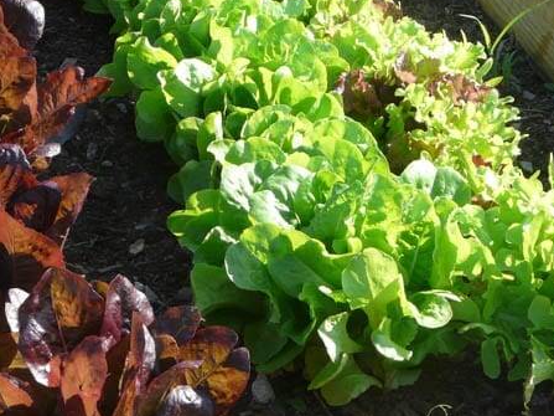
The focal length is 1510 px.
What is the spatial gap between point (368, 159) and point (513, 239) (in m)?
0.33

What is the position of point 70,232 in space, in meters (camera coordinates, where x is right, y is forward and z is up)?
(-0.40, 2.92, -0.05)

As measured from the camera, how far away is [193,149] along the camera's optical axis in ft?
9.69

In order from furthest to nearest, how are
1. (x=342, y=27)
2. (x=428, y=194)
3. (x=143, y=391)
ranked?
1. (x=342, y=27)
2. (x=428, y=194)
3. (x=143, y=391)

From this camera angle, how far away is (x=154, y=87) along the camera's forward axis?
9.88 feet

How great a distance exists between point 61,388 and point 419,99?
1104 mm

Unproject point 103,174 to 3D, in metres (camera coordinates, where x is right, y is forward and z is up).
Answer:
(-0.36, 3.13, 0.07)

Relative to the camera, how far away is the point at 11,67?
111 inches

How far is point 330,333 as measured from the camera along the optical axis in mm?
2367

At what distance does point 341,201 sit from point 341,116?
0.39 m

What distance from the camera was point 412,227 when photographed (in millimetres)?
2476

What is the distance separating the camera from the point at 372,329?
2.41 m

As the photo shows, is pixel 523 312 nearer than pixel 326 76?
Yes

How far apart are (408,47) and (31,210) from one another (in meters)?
0.91

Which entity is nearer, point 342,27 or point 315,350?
point 315,350

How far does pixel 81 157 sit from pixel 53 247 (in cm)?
77

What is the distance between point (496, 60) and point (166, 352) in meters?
1.61

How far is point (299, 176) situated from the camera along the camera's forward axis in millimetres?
2521

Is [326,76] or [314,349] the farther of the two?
[326,76]

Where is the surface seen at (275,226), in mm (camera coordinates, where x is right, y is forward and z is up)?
(-2, 2397, -29)

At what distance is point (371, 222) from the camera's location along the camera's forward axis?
8.01 feet

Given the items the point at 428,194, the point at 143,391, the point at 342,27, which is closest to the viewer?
the point at 143,391

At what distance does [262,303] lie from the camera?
253cm
